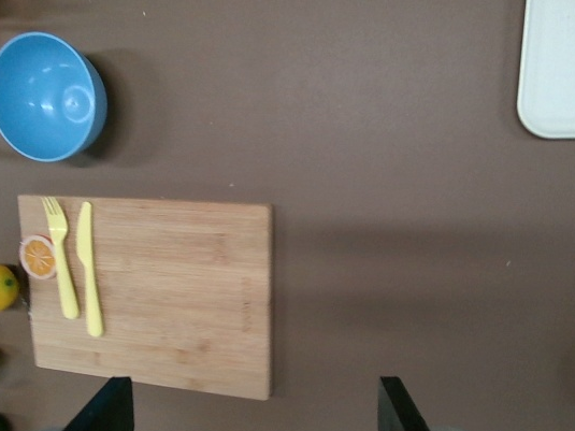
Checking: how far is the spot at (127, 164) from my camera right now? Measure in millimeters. 501
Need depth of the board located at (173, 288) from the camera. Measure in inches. 19.6
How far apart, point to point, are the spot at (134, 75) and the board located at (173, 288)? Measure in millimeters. 253
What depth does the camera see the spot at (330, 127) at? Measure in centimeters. 44.6
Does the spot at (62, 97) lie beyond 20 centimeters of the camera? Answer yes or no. yes
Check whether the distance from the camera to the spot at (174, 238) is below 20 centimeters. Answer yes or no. no
